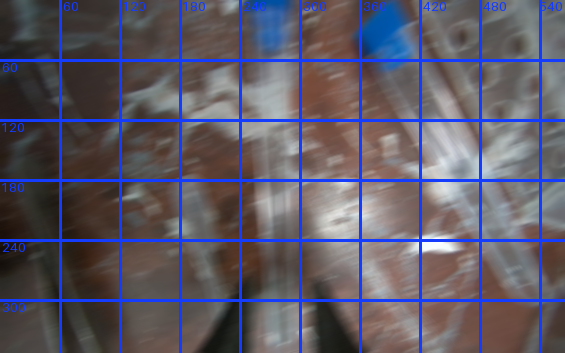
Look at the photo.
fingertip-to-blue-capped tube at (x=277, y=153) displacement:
0.1 cm to the left, then 5.5 cm up, then 2.6 cm forward.
